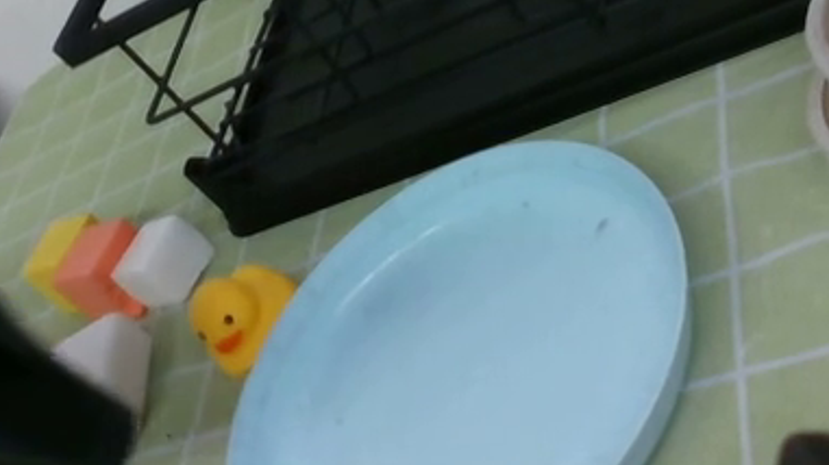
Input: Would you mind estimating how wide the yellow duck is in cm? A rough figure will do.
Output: 4 cm.
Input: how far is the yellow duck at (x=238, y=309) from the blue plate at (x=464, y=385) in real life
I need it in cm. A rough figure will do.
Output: 11 cm.
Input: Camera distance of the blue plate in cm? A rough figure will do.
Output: 47 cm.
